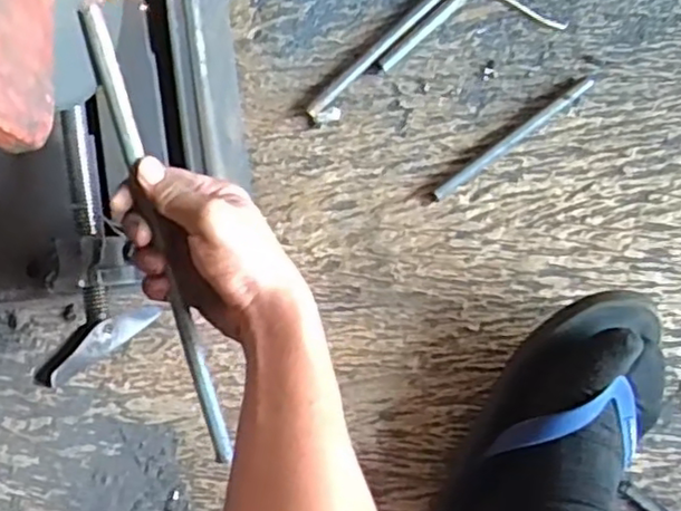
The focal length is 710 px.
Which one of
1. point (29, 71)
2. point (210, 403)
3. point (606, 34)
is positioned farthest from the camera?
point (606, 34)

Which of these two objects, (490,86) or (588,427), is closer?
(588,427)

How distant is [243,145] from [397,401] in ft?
0.801

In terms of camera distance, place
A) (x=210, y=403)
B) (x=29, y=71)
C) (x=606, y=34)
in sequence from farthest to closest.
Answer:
(x=606, y=34) → (x=210, y=403) → (x=29, y=71)

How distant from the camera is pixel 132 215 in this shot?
41.8 centimetres

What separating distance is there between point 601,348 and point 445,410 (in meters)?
0.143

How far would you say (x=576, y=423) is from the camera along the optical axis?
492mm

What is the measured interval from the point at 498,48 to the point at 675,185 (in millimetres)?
179

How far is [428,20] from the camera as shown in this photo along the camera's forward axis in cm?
56.9

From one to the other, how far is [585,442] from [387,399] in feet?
0.518

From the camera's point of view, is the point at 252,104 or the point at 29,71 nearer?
the point at 29,71

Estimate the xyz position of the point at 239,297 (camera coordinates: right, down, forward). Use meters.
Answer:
(-0.056, 0.023, 0.395)

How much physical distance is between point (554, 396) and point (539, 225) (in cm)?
14.2

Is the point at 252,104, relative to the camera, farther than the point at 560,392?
Yes

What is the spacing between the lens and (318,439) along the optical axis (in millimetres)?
343

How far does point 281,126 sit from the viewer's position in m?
0.584

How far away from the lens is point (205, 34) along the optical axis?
1.739ft

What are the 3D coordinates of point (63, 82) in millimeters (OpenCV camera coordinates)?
(-153, -96, 393)

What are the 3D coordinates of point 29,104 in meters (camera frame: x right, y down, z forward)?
(-0.122, -0.059, 0.279)

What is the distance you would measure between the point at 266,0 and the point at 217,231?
278mm

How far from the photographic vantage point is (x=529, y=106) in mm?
568

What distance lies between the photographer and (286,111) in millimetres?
584

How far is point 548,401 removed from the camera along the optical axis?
1.657ft
